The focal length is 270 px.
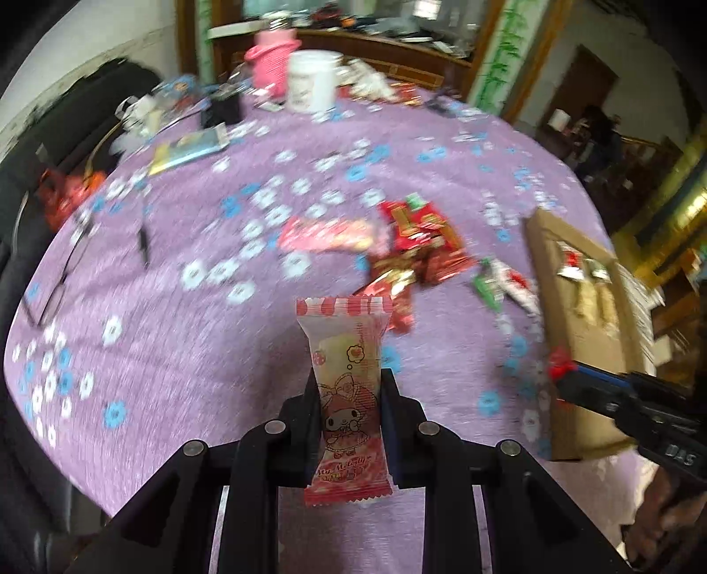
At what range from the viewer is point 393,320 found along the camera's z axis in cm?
19.4

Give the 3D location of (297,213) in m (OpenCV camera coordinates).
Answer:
(-0.051, -0.089, 0.253)

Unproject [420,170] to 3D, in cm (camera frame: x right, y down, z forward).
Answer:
(9.3, -17.6, 31.6)

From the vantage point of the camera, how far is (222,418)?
0.520 feet

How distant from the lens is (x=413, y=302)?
22.4cm

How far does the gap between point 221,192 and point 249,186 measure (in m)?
0.032

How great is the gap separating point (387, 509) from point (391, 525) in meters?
0.014

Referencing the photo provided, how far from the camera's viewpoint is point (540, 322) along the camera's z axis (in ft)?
0.778

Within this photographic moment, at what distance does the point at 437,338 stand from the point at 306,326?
5.49 inches

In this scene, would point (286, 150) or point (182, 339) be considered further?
point (286, 150)

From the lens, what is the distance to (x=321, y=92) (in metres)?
0.336

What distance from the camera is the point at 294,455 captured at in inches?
2.74

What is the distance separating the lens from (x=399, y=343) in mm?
205

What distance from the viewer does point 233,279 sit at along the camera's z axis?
0.210 metres

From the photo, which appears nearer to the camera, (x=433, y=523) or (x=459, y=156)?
(x=433, y=523)

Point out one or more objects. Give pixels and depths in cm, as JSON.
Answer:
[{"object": "pink snack packet", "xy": [347, 389], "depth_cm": 9.9}, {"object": "purple tablecloth", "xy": [177, 331], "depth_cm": 18.1}]

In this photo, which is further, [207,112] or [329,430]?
[207,112]

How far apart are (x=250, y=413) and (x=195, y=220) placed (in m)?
0.194
